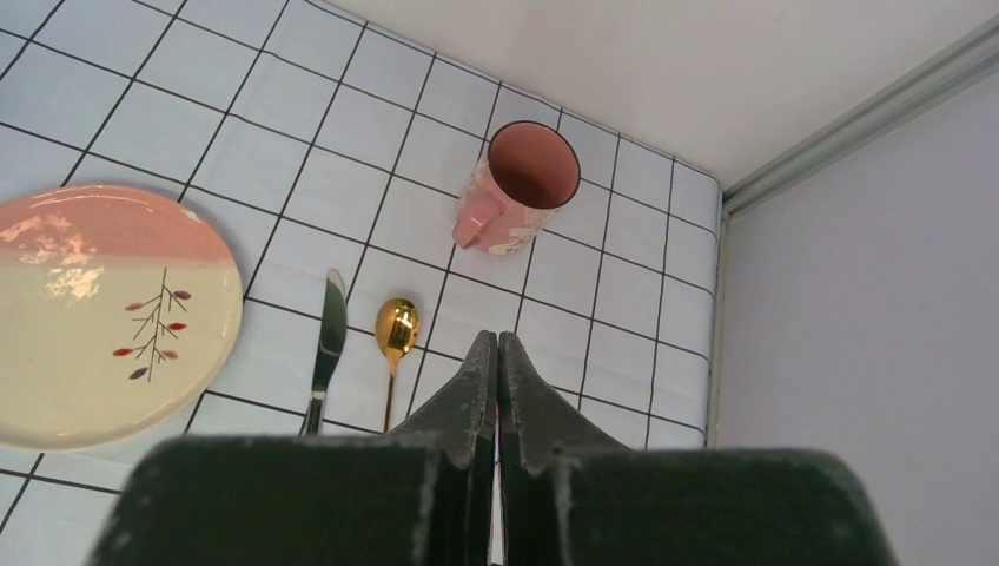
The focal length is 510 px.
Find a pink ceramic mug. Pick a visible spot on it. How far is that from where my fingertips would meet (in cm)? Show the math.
Where the fingertips would meet: pixel (498, 340), depth: about 14.9 cm
Pink ceramic mug: pixel (526, 177), depth: about 49.1 cm
Forward = object depth - fingertip depth = 49.1 - 14.9 = 34.2 cm
Right of the fingertips: about 2.3 cm
Down from the fingertips: about -11.9 cm
Total distance = sqrt(forward^2 + right^2 + down^2) = sqrt(34.2^2 + 2.3^2 + (-11.9)^2) = 36.3 cm
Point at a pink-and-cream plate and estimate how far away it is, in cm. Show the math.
Position in the image: (123, 288)
Opposite edges: (121, 186), (121, 438)
Size in pixels = 438 - 186 = 252 px
Physical size: about 20.3 cm
Depth = focal length * physical size / size in pixels = 510 * 20.3 / 252 = 41.1 cm
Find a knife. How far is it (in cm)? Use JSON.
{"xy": [335, 303], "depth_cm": 46.0}
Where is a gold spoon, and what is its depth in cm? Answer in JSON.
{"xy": [397, 323], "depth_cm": 44.8}
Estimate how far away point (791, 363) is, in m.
0.534
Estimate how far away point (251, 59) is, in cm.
50.6
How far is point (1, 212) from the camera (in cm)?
38.9
